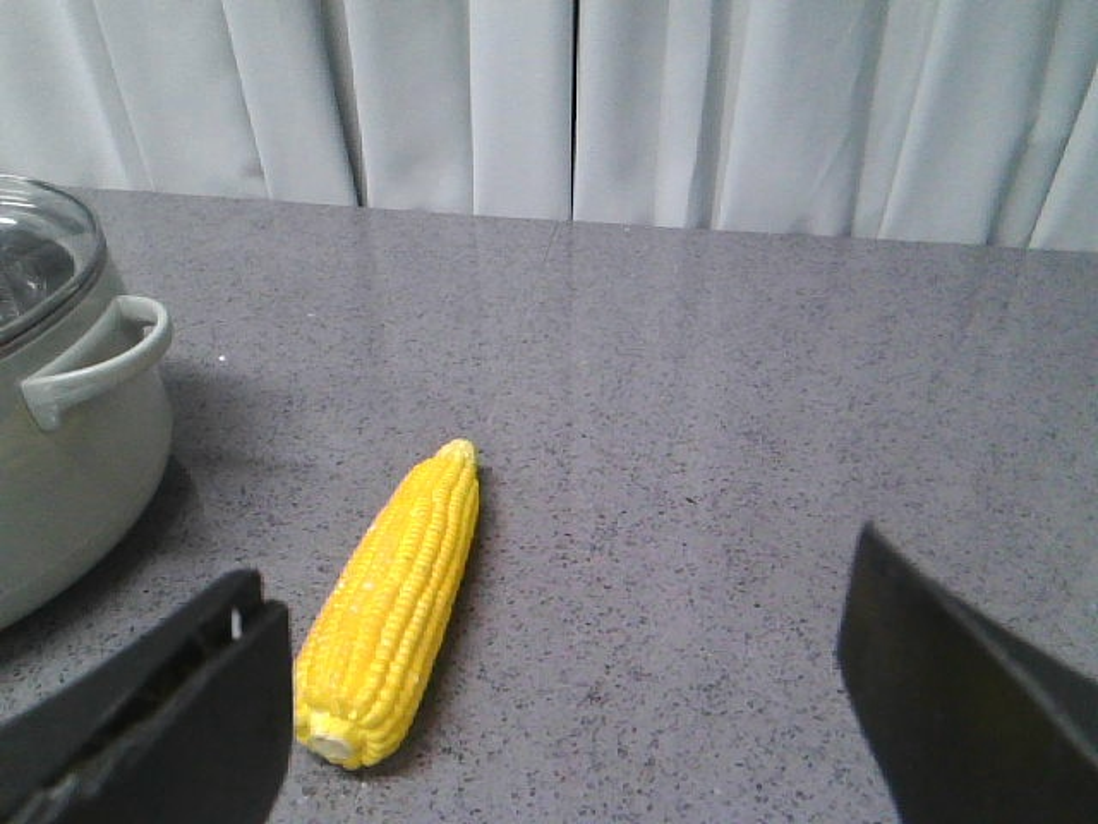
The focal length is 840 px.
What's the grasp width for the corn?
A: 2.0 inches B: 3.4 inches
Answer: A
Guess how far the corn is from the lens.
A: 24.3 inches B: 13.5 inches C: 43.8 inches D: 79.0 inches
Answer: B
